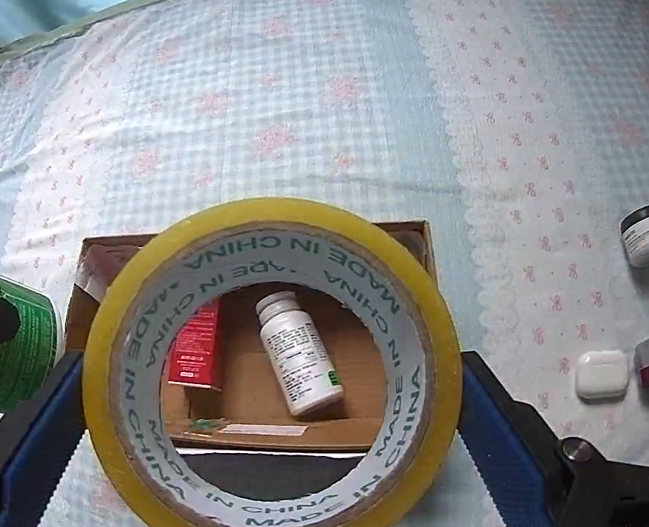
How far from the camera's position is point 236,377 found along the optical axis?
1.342 feet

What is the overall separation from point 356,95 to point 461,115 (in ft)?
0.419

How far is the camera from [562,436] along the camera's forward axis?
0.341 meters

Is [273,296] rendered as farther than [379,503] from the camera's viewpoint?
Yes

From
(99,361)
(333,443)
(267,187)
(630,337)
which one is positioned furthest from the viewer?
(267,187)

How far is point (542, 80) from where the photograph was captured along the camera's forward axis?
469 millimetres

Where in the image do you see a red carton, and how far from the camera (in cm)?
(197,340), 38.7 cm

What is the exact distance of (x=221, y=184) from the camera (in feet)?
1.607

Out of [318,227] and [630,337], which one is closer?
[318,227]

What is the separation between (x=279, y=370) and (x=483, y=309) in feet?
0.645

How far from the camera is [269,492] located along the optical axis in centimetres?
36.4

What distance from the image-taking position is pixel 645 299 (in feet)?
1.205

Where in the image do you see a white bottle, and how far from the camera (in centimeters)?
[297, 355], 36.5 centimeters

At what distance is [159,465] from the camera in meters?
0.094

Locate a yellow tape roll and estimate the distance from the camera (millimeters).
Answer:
[139,448], 93 millimeters

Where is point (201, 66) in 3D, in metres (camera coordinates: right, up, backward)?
(-0.170, 0.281, -0.566)

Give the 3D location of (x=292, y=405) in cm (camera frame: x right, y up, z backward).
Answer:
(-2.5, -11.9, -35.7)

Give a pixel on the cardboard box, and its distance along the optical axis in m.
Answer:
(427,247), 0.327 m

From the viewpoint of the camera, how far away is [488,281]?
407mm

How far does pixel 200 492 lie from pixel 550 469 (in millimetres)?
79

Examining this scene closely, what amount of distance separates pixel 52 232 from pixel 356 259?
1.790ft
